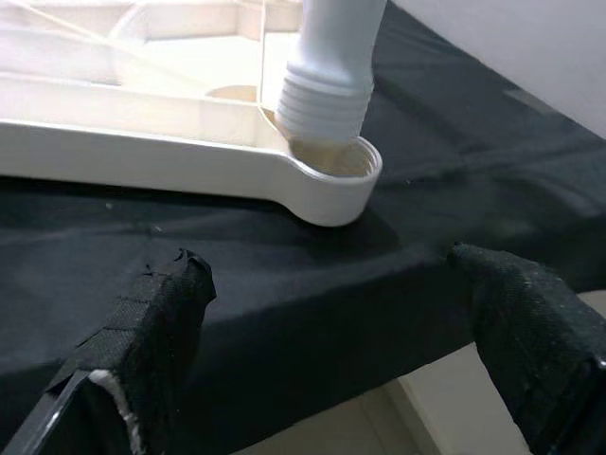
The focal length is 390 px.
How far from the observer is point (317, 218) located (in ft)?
0.753

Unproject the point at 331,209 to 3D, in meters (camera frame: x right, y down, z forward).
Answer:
(0.015, -0.011, 0.225)

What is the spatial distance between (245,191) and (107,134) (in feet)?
0.260

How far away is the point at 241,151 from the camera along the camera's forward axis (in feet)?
0.697

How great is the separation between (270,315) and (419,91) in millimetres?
340

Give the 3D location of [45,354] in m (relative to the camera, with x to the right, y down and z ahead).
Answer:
(-0.104, 0.051, 0.153)

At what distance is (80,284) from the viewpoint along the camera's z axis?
0.583 feet

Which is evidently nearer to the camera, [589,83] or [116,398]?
[116,398]

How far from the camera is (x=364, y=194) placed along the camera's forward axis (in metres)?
0.227

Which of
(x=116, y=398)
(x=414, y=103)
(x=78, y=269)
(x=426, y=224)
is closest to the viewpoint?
(x=116, y=398)

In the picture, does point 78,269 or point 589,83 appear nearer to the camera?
point 78,269

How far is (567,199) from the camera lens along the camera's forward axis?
0.309 metres

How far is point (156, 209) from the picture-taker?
0.724ft

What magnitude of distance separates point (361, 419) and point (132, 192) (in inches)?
30.21

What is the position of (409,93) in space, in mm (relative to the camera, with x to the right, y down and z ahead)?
(113, -146, 420)

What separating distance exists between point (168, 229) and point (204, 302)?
12.4cm

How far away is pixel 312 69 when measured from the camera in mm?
187

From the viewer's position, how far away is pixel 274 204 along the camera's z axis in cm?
24.2

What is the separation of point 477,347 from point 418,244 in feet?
0.508

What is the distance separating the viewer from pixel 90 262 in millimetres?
188

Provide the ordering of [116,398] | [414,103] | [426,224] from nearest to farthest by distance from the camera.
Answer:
[116,398] → [426,224] → [414,103]

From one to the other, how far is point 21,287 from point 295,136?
5.89 inches

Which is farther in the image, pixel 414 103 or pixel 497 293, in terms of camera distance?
pixel 414 103
